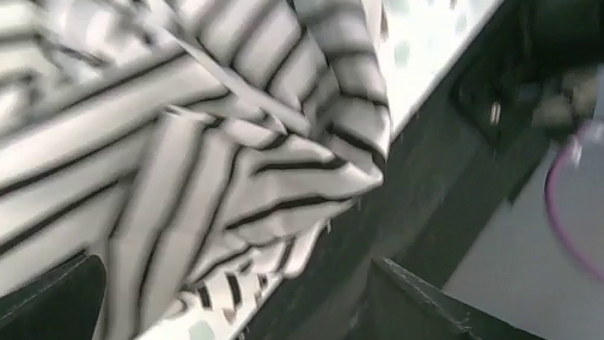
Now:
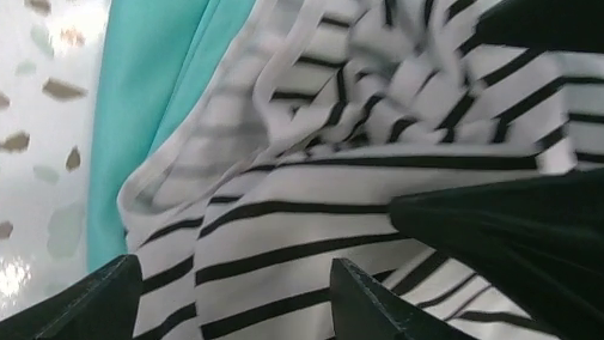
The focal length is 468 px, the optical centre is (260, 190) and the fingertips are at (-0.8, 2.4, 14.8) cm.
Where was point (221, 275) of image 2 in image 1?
out of view
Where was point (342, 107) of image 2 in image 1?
[42, 76]
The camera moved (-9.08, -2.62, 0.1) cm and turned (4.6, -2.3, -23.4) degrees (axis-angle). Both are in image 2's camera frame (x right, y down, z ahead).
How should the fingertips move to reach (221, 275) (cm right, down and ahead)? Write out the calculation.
Same point in image 1: out of view, so can't triangulate
Depth ≈ 15.8 cm
Right of the camera = (x − centre x) × depth ÷ focal length = (221 − 260) × 15.8 ÷ 468 = -1.3 cm
Down from the camera = (y − centre y) × depth ÷ focal length = (275 − 190) × 15.8 ÷ 468 = 2.9 cm
Offset = (right, down, depth) − fingertips = (-1.3, 2.9, 15.8) − (-0.8, 2.4, 14.8) = (-0.5, 0.5, 1.0) cm
If I closed now, would that point be between the fingertips? maybe
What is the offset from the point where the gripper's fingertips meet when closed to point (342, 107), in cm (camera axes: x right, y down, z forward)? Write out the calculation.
Same point in image 1: (42, 76)
Lens distortion: small
With the camera's turn undone = (42, 76) rotated by (-4.6, 2.3, 23.4) degrees = (122, 45)
Disparity in x = 122 − 342 = -220 px
Pixels from centre = 122 − 260 = -138 px
Depth = (focal length × move right − pixels from centre × move ahead) ÷ disparity = (468 × (-9.08) − (-138) × 0.1) ÷ (-220) = (-4249.44 − (-13.8)) ÷ (-220) = -4235.64 ÷ (-220) = 19.3 cm
Right of the camera = (x − centre x) × depth ÷ focal length = (342 − 260) × 19.3 ÷ 468 = 3.4 cm
Down from the camera = (y − centre y) × depth ÷ focal length = (107 − 190) × 19.3 ÷ 468 = -3.4 cm
Offset = (right, down, depth) − fingertips = (3.4, -3.4, 19.3) − (-0.8, 2.4, 14.8) = (4.2, -5.8, 4.5) cm
If I closed now, would that point be between the fingertips? no
